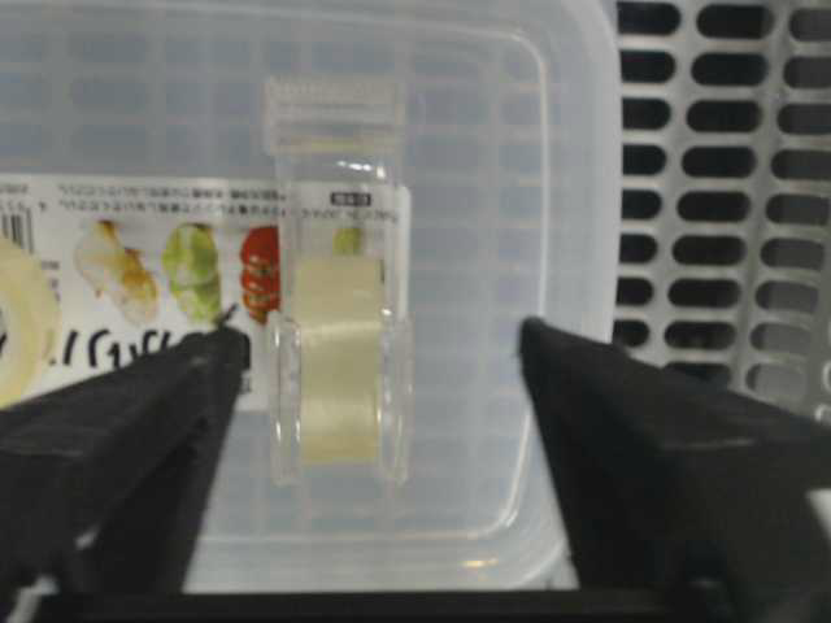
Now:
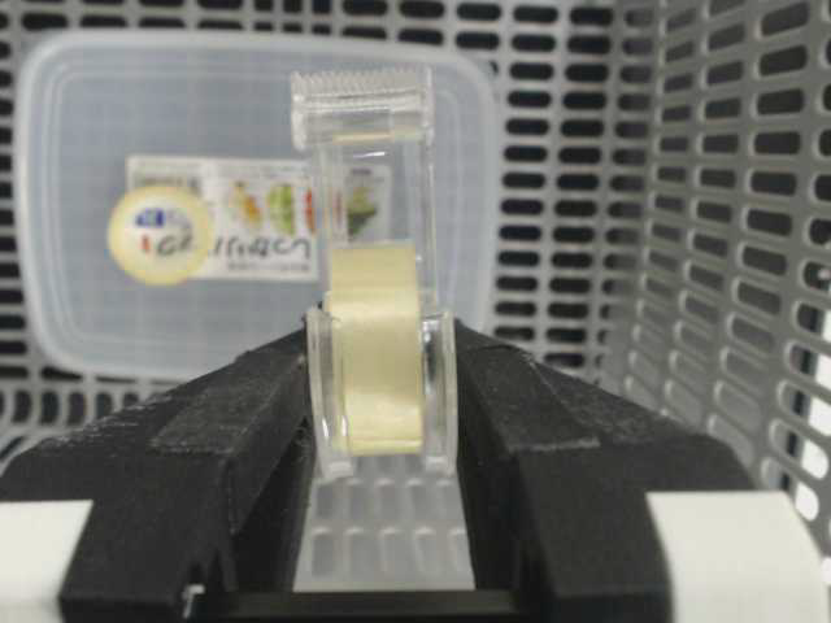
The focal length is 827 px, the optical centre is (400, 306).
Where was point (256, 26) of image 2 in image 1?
out of view
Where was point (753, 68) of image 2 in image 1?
out of view
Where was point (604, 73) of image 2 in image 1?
[761, 22]
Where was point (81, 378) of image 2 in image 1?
out of view
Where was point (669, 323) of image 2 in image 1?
out of view
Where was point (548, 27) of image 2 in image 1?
out of view
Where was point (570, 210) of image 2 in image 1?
[700, 252]
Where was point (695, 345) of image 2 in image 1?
out of view
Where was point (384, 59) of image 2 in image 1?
out of view
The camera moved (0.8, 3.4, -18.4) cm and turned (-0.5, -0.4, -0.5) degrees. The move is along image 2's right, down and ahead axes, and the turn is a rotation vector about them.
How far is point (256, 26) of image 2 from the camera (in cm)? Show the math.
Same point in image 1: out of view, so can't triangulate
Depth ≈ 42.5 cm
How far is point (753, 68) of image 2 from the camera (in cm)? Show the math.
Same point in image 1: out of view, so can't triangulate
Depth ≈ 35.0 cm
